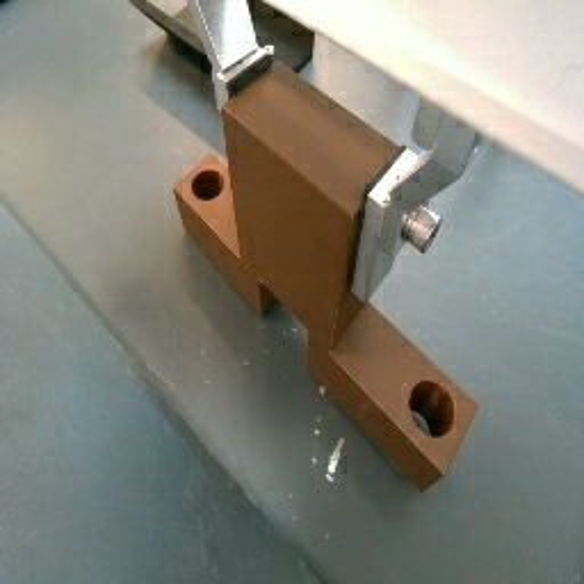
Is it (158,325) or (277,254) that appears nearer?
(277,254)

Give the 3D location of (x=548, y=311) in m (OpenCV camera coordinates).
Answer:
(0.159, 0.009, 0.213)

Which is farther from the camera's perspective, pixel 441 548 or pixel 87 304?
pixel 87 304

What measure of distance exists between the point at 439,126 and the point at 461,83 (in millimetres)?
26

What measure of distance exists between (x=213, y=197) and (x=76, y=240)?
94 mm

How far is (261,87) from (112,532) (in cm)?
13.4

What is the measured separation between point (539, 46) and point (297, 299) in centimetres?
11.4

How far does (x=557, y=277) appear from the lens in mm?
222

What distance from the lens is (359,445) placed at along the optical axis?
0.604 feet

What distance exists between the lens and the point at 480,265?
0.740 feet

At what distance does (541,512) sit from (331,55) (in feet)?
0.926

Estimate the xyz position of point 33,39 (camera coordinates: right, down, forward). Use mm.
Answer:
(-225, -168, 315)

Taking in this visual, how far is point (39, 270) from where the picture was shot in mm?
206

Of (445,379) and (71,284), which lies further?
(71,284)

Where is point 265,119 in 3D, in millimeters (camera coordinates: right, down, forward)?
(-7, -45, 125)

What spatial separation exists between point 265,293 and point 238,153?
0.074 metres

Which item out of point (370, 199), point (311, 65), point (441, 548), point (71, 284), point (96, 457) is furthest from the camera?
point (311, 65)

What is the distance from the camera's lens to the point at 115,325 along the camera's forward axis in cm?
21.0

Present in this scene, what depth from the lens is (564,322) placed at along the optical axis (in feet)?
0.689

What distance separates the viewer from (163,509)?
14.3 cm

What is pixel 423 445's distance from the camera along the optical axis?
5.77 inches

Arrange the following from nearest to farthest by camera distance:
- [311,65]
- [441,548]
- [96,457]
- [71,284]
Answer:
[96,457] < [441,548] < [71,284] < [311,65]

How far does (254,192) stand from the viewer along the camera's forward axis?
14.1cm
